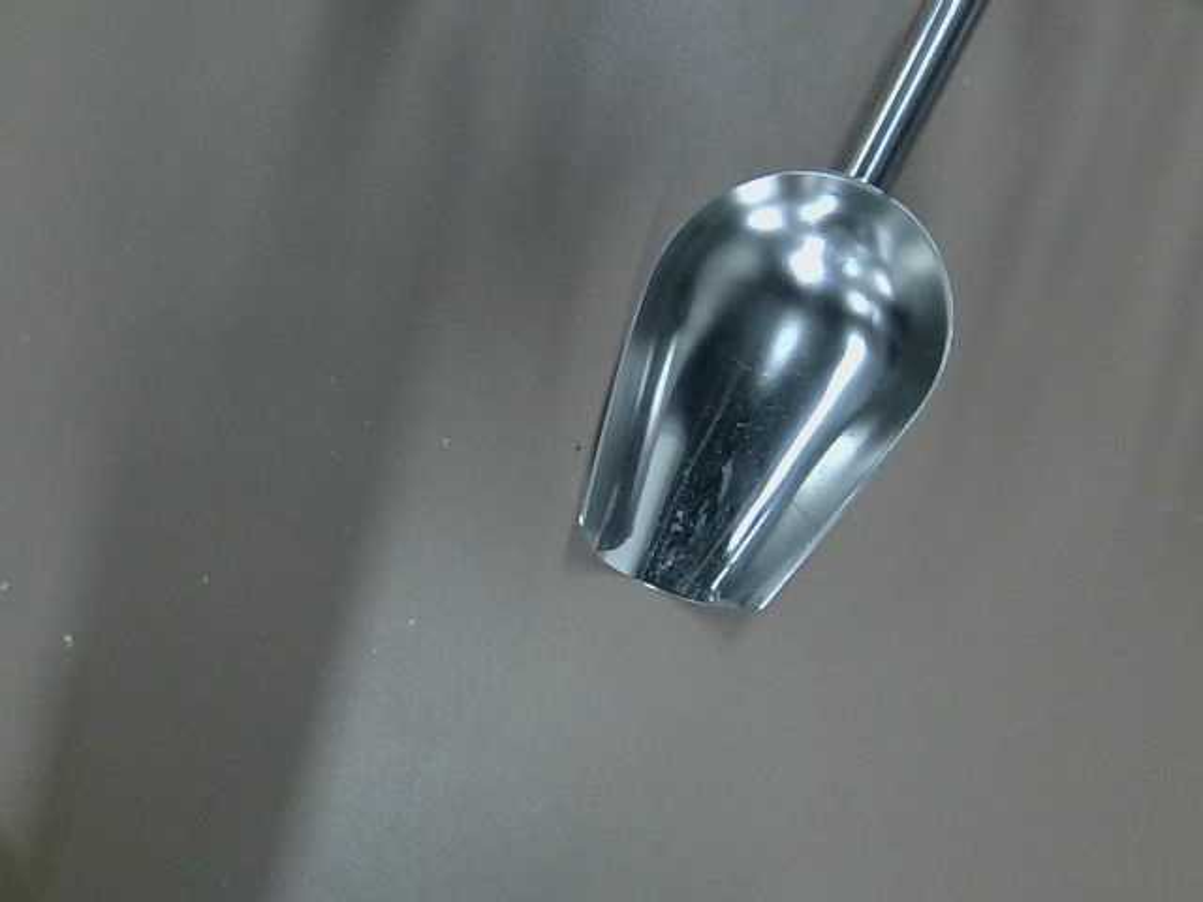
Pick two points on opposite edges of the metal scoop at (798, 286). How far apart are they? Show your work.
Real size ~ 9.1 cm
Endpoints: (673, 239), (947, 342)
Apparent size = sqrt((947 - 673)**2 + (342 - 239)**2) = 293 px
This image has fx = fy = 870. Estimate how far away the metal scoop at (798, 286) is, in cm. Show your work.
Distance from the camera = focal length * real size / apparent size = 870 * 9.1 / 293 = 27.0 cm
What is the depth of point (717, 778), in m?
0.32
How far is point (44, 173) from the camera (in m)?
0.28
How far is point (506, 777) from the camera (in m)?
0.31
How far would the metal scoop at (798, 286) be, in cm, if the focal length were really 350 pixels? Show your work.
Distance from the camera = focal length * real size / apparent size = 350 * 9.1 / 293 = 10.9 cm
